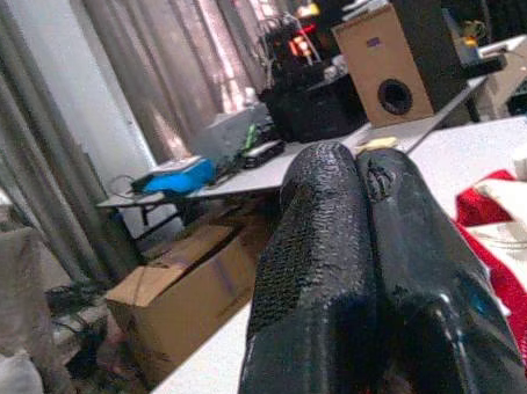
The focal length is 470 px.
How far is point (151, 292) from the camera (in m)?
1.273
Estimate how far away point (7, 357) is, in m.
1.072
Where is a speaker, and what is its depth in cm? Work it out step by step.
Pixel: (420, 57)
Endpoints: (384, 6), (422, 117)
Size in pixels = √((422 - 384)² + (117 - 6)²) = 117 px
True size ≈ 31.7 cm
Depth = focal length × true size / size in pixels = 470 × 31.7 / 117 = 127.3 cm
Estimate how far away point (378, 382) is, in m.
0.063
